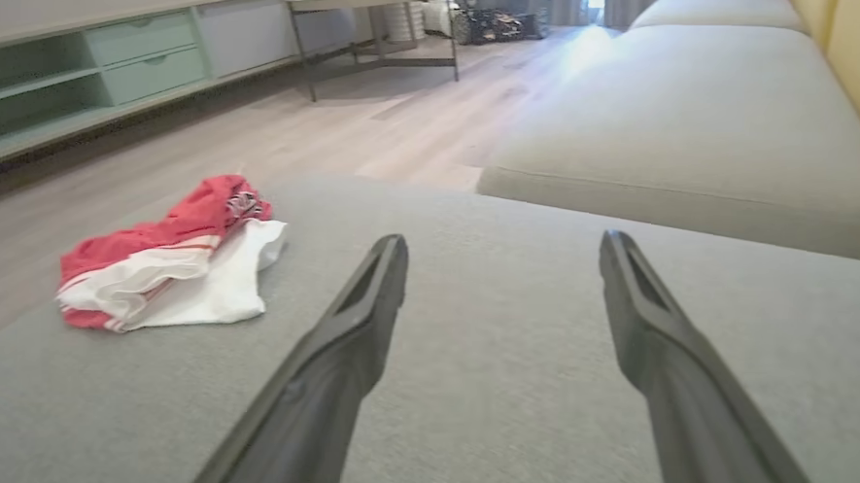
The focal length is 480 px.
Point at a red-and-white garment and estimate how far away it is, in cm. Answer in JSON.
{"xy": [160, 274], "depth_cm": 38.8}
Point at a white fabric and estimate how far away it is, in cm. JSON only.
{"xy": [705, 138], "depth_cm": 67.0}
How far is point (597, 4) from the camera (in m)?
3.65
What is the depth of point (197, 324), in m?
0.38
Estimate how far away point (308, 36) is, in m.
2.54
